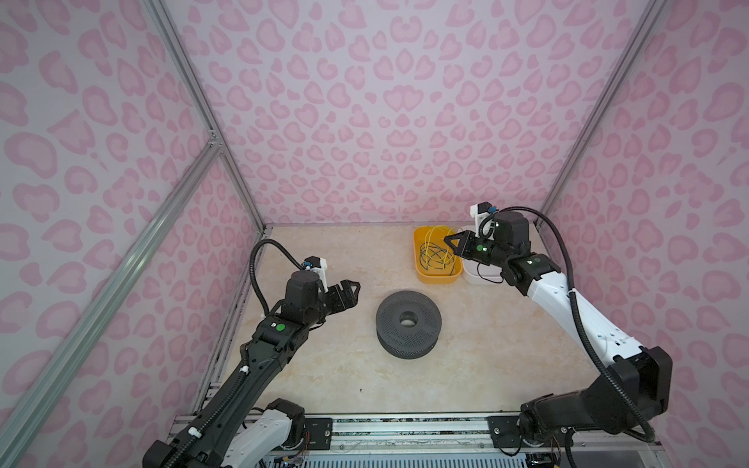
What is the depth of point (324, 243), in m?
1.183
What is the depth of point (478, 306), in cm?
99.0
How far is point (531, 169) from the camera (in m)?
1.072
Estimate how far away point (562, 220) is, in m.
1.131
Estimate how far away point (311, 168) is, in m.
1.064
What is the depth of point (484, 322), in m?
0.950
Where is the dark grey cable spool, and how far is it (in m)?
(414, 342), 0.837 m
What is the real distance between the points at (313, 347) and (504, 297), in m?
0.661
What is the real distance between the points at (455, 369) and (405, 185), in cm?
67.0
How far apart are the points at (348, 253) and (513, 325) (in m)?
0.636
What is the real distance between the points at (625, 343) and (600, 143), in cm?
74.8
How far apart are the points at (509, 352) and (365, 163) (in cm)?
78.5
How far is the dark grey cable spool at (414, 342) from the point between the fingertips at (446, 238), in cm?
31.1
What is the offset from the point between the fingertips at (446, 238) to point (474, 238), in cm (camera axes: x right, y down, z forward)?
5.0, 0.2, -9.1
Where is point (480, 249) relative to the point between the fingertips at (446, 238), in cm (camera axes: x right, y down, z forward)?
5.7, 3.1, -11.4
